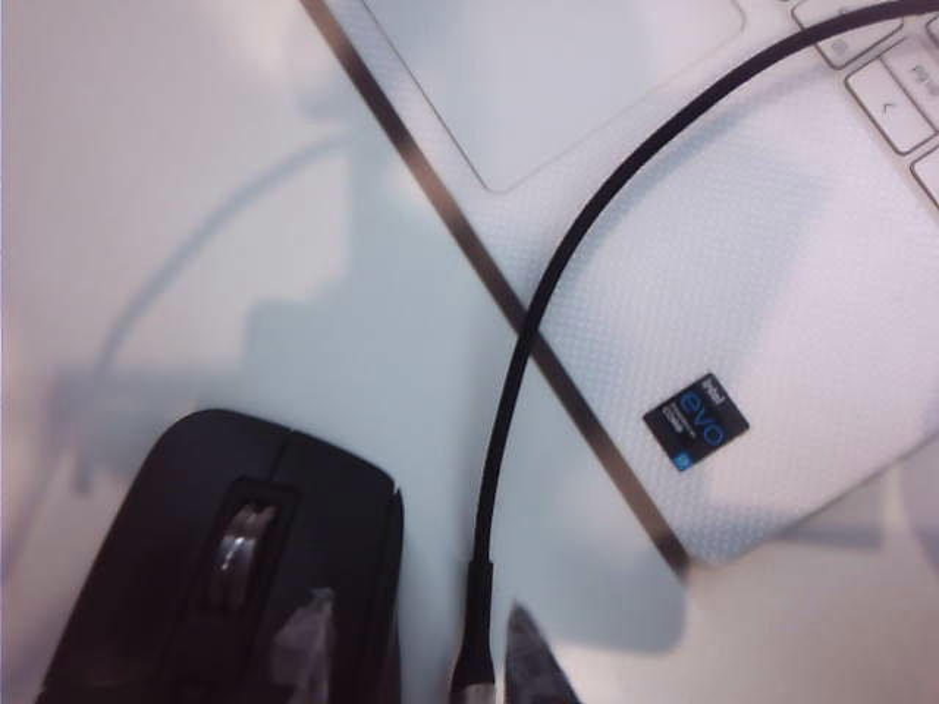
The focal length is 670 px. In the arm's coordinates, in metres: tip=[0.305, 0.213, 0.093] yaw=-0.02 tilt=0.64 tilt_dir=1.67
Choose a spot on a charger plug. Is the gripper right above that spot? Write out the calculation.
Charger plug: pixel (474, 666)
Where the gripper would land: (460, 539)
Error right in the image: about 0.003 m
Error up in the image: about -0.024 m
Image right, in the arm's axes = (cos(yaw), sin(yaw)) = (cos(-0.02), sin(-0.02)) = (1.000, -0.020)
Image up, in the arm's axes = (-sin(yaw), cos(yaw)) = (0.020, 1.000)
Move = error right * image right + error up * image up = 0.003 * (1.000, -0.020) + (-0.024) * (0.020, 1.000) = (0.003, -0.024) m
Target = tip + move = (0.305, 0.213) + (0.003, -0.024) = (0.308, 0.189) m
Length of the move = sqrt(0.003^2 + (-0.024)^2) = 0.024 m
Lined up (within 0.02 m)? 0.024 >= 0.02, so no
